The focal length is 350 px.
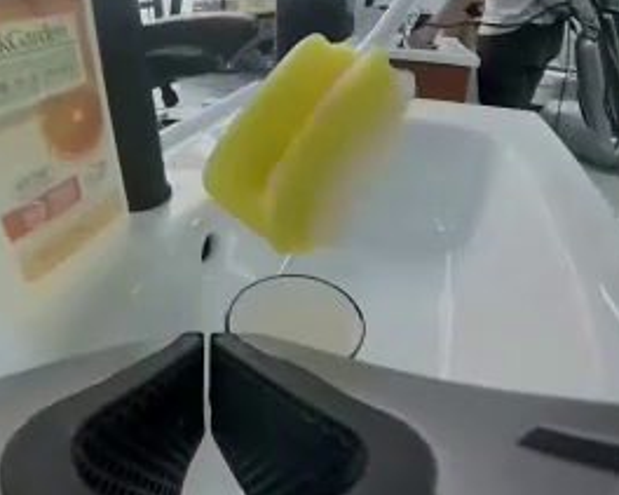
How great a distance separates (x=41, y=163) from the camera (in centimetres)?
13.2

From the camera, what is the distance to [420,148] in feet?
1.37

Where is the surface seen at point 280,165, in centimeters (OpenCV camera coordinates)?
(-1.1, -3.2, 13.6)

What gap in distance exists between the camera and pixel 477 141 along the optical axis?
0.41 meters

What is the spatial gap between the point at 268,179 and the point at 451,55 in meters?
1.12

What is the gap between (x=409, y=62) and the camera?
3.281ft

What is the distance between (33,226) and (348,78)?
0.533 ft

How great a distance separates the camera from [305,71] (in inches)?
5.15

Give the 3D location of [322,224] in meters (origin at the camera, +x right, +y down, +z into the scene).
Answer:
(0.005, -0.010, 0.149)

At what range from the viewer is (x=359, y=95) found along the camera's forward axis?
0.13 metres

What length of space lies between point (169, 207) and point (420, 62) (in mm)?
1016

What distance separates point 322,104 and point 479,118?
1.328 feet

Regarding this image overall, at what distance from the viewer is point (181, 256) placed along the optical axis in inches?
9.73

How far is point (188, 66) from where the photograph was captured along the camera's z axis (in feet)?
3.51

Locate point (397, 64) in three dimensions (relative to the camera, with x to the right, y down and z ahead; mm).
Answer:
(294, -541, 1010)

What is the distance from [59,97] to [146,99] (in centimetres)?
9.2

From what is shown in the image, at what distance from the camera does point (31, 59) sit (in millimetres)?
110
